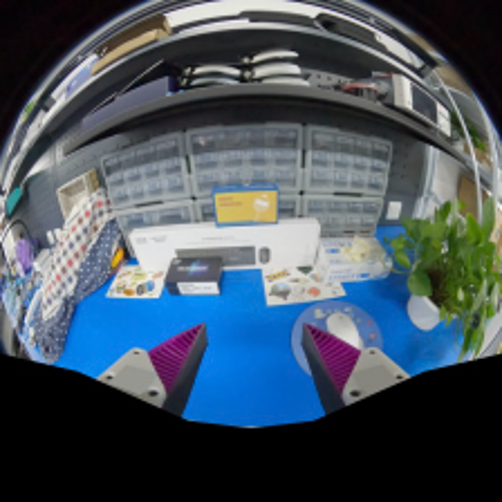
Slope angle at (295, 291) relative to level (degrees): 1 deg
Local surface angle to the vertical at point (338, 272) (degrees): 1 deg
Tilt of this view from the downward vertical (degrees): 53 deg
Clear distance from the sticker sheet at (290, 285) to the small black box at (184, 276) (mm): 110 mm
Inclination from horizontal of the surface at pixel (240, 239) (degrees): 89 deg
